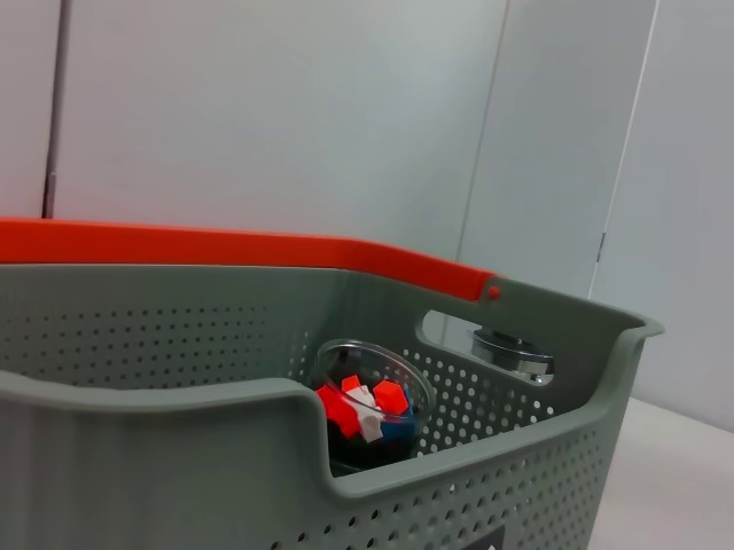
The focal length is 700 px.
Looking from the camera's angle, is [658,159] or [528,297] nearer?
[528,297]

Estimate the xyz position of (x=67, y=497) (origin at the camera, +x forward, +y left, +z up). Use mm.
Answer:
(163, 67, -50)

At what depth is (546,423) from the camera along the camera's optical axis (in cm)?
30.2

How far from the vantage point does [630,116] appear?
0.94 metres

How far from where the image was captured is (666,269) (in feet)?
3.04

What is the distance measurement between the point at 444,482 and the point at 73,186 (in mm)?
279

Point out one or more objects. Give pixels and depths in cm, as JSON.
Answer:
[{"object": "teacup", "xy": [369, 400], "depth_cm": 39.6}]

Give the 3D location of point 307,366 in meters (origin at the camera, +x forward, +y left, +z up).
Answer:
(0.536, 0.040, -0.067)

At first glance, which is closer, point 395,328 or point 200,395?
point 200,395

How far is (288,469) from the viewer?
198 mm

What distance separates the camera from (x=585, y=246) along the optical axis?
0.95 meters

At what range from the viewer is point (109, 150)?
0.41 metres

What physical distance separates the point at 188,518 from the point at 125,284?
0.26 m

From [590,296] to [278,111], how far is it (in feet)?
2.15

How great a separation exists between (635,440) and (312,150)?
497 millimetres

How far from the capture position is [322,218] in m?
0.55

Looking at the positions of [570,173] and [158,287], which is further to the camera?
[570,173]

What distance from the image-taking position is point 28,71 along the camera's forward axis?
37.3 cm
